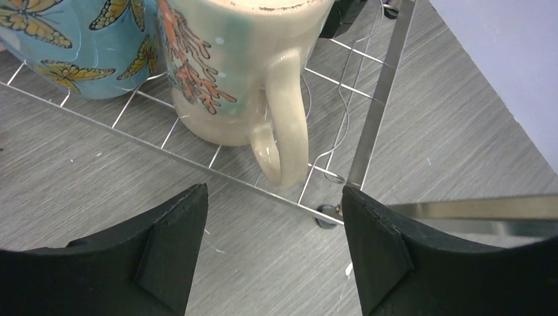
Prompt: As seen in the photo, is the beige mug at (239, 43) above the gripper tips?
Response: yes

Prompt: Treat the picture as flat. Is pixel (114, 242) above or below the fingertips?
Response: below

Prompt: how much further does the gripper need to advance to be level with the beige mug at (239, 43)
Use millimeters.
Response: 22 mm

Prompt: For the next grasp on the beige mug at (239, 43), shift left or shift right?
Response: left

